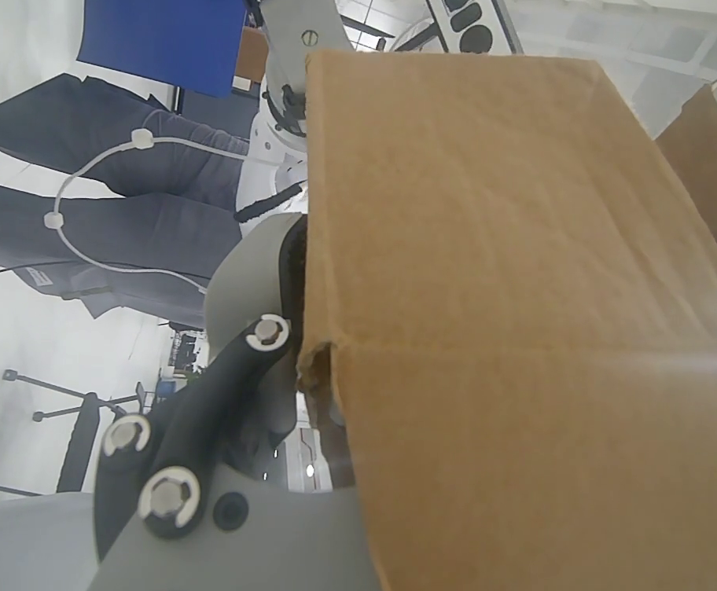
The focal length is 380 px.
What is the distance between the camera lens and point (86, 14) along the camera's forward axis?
0.385 meters

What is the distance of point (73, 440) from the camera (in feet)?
5.647

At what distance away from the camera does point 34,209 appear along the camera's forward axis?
2.090ft

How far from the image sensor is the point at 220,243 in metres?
0.727

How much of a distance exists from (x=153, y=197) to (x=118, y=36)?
13.47 inches

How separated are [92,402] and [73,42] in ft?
6.680

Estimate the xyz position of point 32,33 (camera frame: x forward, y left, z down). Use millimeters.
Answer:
(273, 295, -235)

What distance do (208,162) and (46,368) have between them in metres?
2.106

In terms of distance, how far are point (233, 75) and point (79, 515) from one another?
57.0cm

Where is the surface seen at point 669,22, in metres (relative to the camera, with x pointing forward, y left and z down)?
(4.919, -4.356, -3.743)

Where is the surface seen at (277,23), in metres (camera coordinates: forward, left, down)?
(0.173, 0.040, -0.138)

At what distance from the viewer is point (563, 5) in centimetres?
615.4

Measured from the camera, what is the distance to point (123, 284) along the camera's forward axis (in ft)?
2.291

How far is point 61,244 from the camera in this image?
2.119 feet

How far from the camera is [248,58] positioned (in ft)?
1.989

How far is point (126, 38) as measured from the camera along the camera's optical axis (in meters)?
0.423
